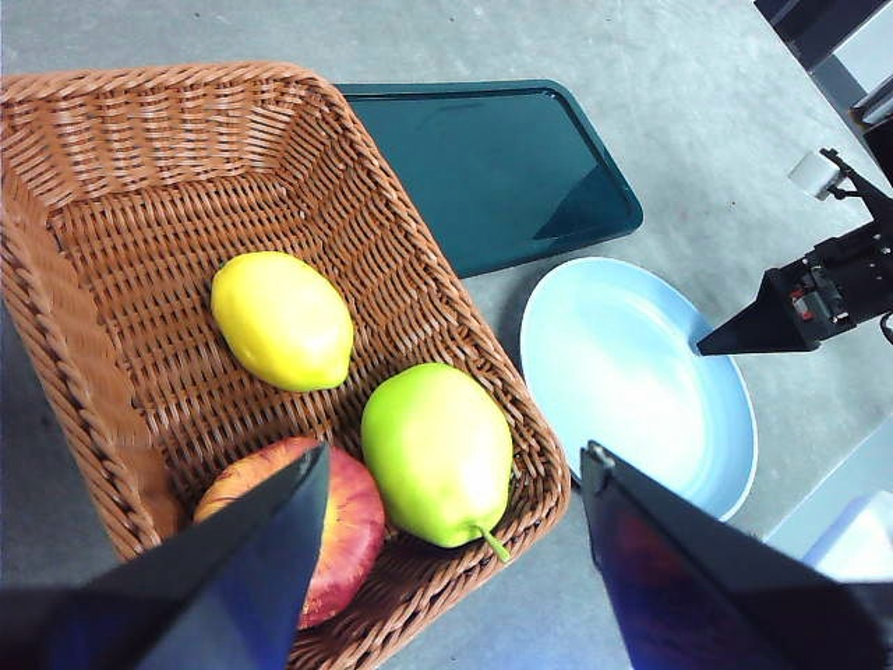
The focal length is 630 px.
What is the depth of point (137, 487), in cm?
23.4
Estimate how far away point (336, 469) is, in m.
0.254
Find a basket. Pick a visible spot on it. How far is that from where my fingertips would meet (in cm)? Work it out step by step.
Where the fingertips would meet: at (456, 464), depth: about 13.3 cm
Basket: at (420, 299), depth: about 35.3 cm
Ahead = object depth - fingertip depth = 35.3 - 13.3 = 22.0 cm
Right of the fingertips: about -2.0 cm
Down from the fingertips: about -4.7 cm
Total distance = sqrt(ahead^2 + right^2 + down^2) = sqrt(22.0^2 + (-2.0)^2 + (-4.7)^2) = 22.6 cm
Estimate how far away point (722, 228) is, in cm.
61.7
